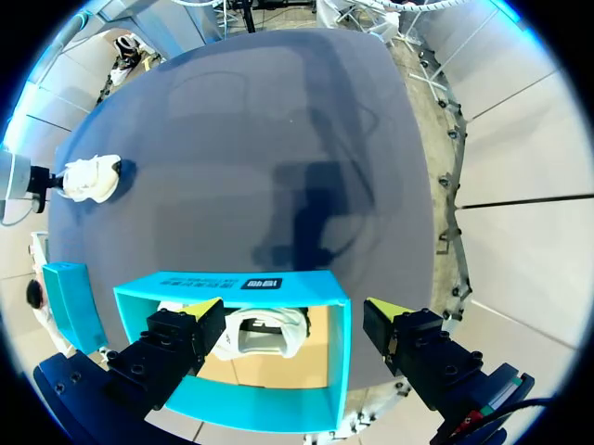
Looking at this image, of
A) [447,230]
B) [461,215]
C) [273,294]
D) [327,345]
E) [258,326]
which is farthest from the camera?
[447,230]

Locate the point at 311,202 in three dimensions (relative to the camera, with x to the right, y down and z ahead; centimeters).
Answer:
(2.8, -4.3, 34.5)

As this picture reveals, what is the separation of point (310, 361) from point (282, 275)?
0.207 metres

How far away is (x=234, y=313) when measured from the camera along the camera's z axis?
25.6 centimetres

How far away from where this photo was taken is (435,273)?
1.095 meters

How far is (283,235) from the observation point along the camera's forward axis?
13.60 inches

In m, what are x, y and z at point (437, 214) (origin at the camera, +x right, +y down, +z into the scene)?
(0.970, -0.085, 1.086)

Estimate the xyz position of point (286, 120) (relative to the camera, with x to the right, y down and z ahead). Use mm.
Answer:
(-18, -210, 345)

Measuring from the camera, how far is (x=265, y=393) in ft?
1.062

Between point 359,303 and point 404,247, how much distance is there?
140 millimetres

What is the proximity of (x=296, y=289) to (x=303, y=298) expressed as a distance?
3.5cm

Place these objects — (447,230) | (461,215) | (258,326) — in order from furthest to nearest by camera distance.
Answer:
(447,230), (461,215), (258,326)

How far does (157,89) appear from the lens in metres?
0.350

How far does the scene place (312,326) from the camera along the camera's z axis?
341 millimetres

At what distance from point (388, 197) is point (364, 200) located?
0.052m

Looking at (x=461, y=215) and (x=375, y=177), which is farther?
(x=461, y=215)

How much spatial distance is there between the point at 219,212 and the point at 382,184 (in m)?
0.313

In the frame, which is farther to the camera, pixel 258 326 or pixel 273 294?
pixel 258 326

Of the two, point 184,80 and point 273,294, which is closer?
point 273,294

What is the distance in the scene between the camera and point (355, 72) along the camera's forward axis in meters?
0.341

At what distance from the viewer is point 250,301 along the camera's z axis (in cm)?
20.9

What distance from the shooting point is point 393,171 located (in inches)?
13.44

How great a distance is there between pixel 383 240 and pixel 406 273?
0.089 m
